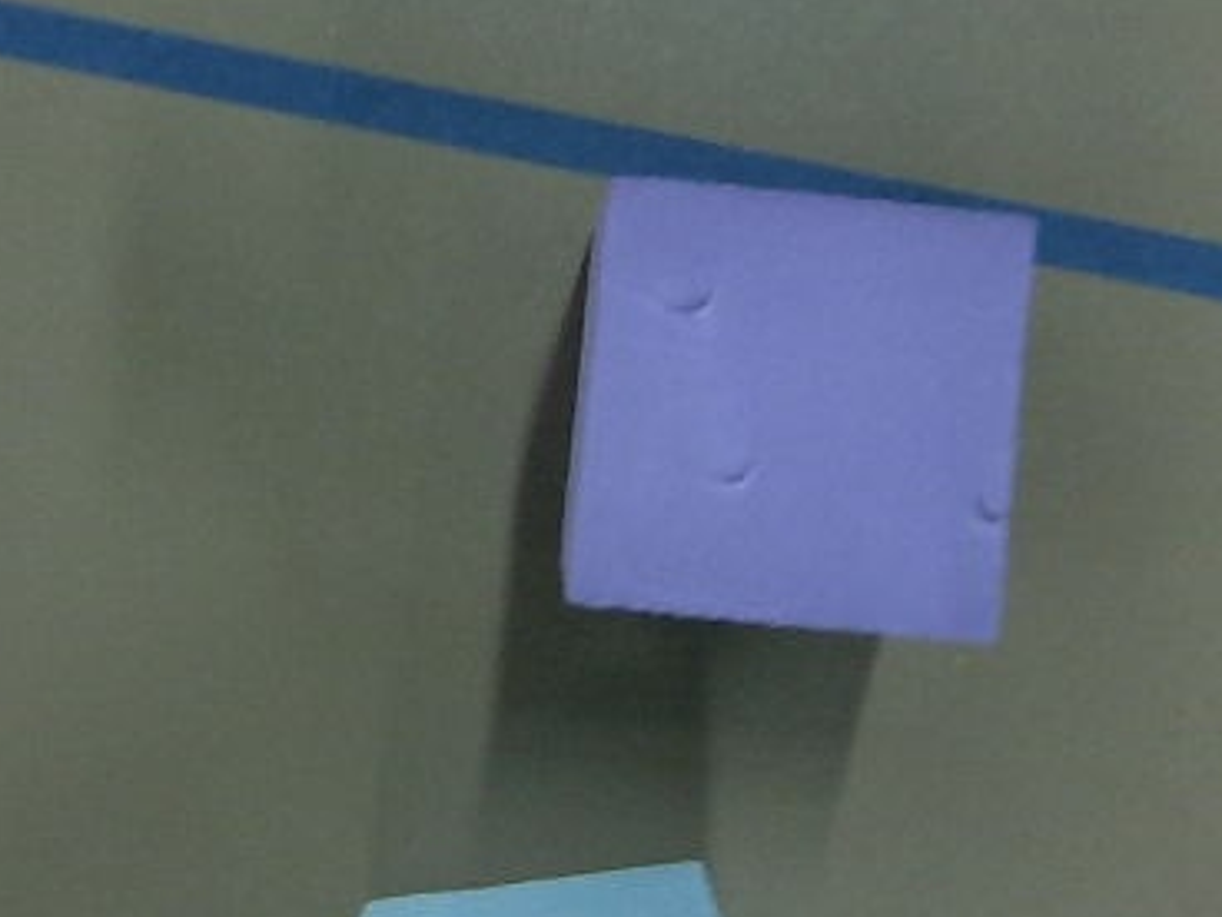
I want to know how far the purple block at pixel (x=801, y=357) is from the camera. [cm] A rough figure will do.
21

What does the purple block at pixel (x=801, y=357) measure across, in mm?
61

